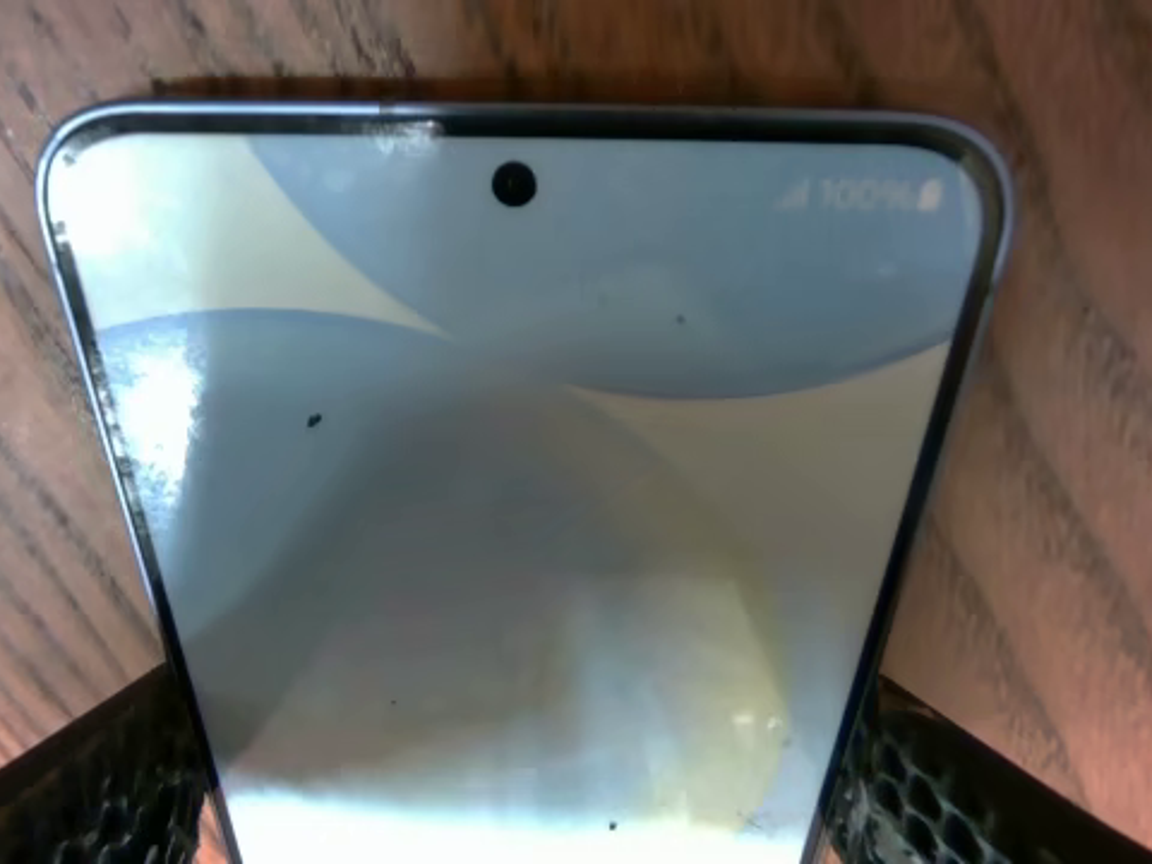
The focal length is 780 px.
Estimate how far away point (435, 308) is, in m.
0.065
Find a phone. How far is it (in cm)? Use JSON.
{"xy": [524, 358], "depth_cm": 6.6}
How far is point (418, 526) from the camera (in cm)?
7.4
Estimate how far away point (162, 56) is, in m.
0.064
